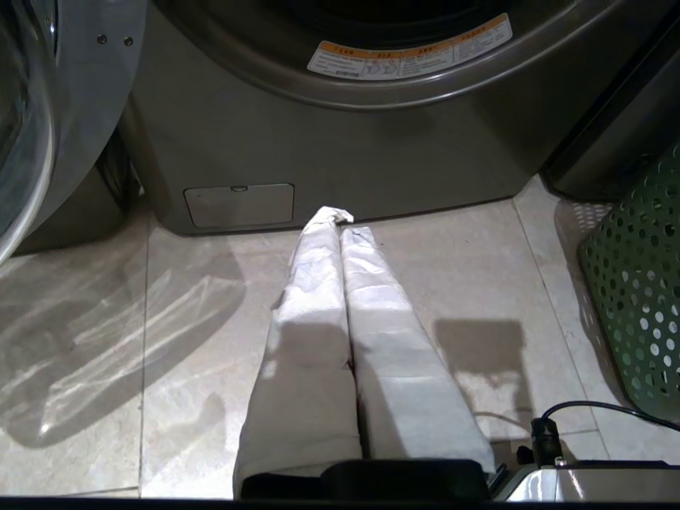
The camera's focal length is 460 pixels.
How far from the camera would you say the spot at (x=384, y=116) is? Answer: 58.4 cm
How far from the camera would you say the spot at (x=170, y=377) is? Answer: 66.3 cm
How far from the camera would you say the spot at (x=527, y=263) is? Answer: 82.6 cm
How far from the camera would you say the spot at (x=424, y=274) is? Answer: 79.5 cm
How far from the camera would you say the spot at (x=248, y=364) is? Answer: 68.7 cm
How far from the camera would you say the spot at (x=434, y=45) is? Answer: 54.9 cm
